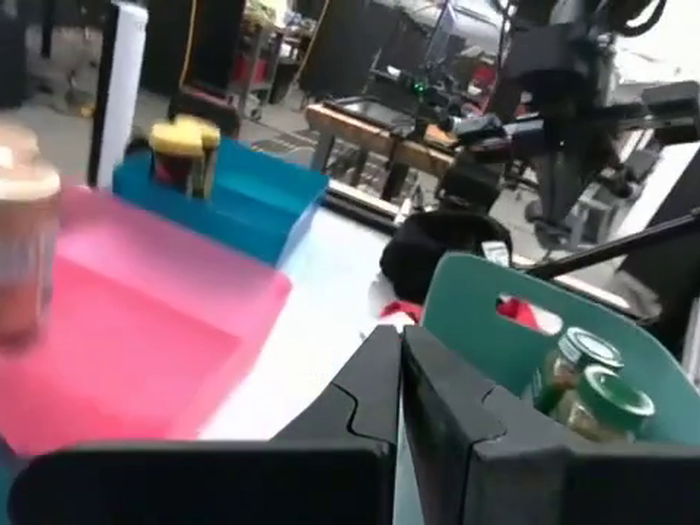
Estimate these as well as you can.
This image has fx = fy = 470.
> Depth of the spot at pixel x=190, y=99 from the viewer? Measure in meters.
3.584 m.
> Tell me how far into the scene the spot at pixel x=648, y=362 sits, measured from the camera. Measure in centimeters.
35.6 cm, roughly.
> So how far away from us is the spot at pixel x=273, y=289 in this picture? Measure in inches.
14.9 in or so.
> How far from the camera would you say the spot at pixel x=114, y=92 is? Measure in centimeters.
Its depth is about 217.2 cm.
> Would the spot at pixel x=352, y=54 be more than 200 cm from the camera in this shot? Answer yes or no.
yes
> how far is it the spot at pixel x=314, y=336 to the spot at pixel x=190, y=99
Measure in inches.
Straight line: 141.5 in.
